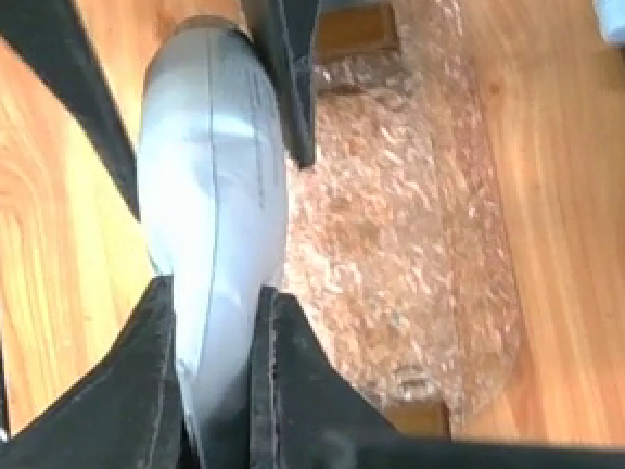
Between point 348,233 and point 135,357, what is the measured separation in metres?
0.372

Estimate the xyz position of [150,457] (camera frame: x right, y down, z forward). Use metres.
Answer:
(-0.014, 0.019, 0.081)

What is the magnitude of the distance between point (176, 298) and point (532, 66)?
1.248 feet

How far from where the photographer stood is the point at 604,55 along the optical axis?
1.556ft

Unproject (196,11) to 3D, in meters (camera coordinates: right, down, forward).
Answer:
(-0.064, -0.122, 0.502)

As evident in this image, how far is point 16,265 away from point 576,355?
293 mm

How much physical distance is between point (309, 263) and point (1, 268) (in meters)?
0.171

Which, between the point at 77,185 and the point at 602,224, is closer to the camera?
the point at 602,224

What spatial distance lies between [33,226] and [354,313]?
0.181 meters

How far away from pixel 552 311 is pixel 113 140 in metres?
0.306

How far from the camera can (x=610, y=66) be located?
47.3 centimetres

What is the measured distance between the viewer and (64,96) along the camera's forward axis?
0.648 feet

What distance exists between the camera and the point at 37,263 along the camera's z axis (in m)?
0.499

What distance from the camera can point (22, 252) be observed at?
0.501 m

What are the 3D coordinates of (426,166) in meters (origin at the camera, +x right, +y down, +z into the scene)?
(0.056, -0.035, 0.478)

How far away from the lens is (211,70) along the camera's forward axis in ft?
0.620

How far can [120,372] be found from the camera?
0.102 metres

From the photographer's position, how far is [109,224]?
496mm

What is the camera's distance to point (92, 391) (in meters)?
0.097
